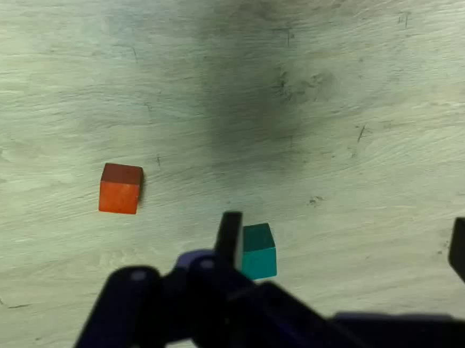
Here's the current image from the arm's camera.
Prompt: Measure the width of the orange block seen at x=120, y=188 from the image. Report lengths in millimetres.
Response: It measures about 43 millimetres.

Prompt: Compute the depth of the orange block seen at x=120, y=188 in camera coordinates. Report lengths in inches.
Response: Looks like 16.5 inches.

